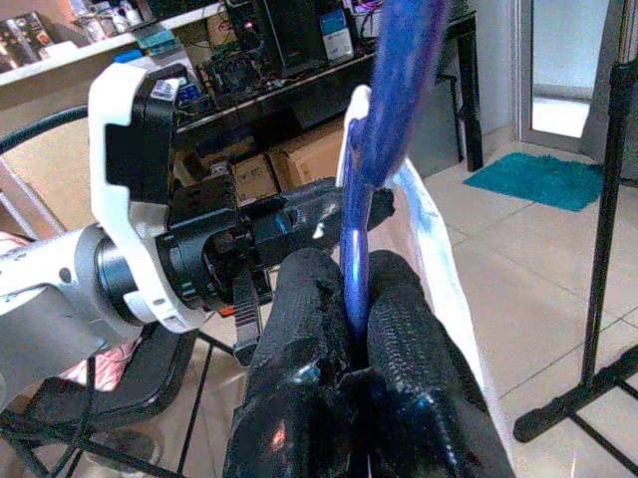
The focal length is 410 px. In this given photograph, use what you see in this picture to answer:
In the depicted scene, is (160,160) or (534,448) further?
(534,448)

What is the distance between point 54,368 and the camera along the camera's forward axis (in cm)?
19.0

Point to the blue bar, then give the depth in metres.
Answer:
(375, 149), 0.062 metres

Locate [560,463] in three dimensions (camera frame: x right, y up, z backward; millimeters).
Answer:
(482, -466, -798)

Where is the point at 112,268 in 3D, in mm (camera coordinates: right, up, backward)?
(-97, -16, -184)

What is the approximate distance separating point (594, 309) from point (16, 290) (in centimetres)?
91.8

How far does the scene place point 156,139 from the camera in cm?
14.5

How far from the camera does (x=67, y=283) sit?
18.0 cm

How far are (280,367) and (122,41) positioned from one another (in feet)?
5.497

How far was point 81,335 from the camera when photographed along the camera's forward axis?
19.1 centimetres

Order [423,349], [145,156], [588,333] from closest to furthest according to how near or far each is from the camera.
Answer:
[423,349]
[145,156]
[588,333]

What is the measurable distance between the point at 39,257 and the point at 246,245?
0.098 m

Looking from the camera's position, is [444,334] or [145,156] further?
[145,156]

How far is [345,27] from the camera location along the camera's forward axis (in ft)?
4.606

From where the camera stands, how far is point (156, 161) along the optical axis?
14.9 cm

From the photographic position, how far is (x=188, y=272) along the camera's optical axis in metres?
0.176

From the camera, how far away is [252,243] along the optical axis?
184mm
